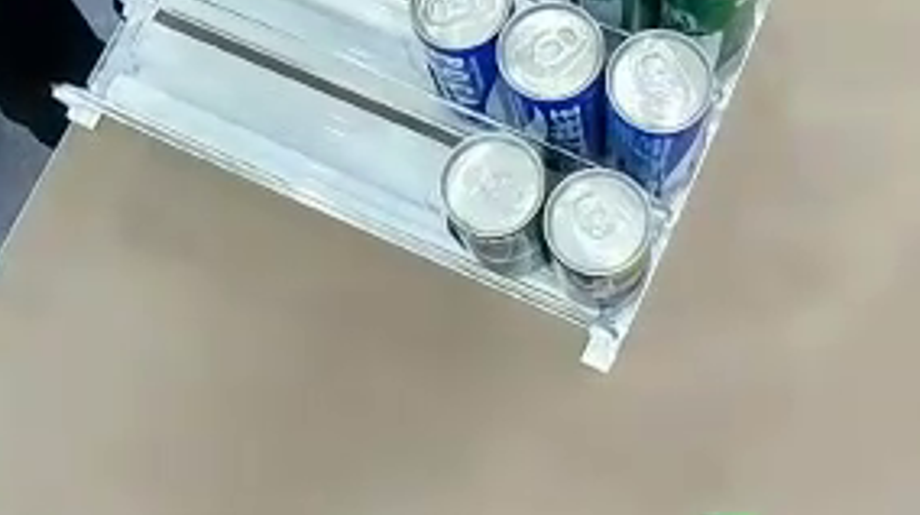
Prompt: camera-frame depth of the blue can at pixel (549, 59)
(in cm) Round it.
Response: 55

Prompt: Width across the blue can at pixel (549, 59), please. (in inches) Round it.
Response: 2

